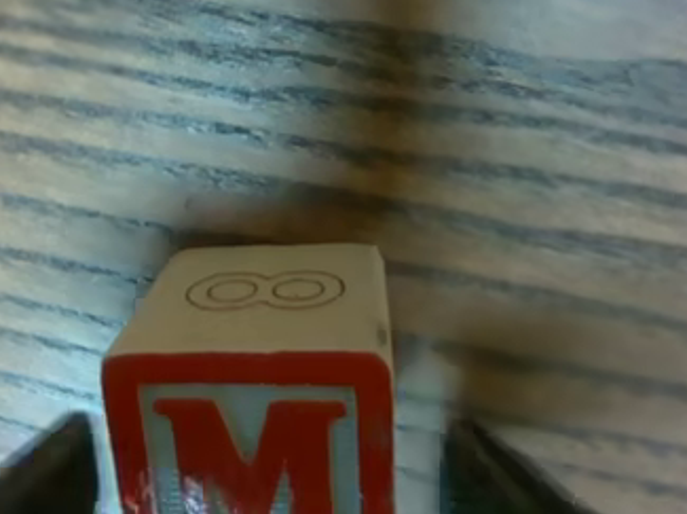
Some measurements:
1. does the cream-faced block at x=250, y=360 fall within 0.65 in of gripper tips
Nope.
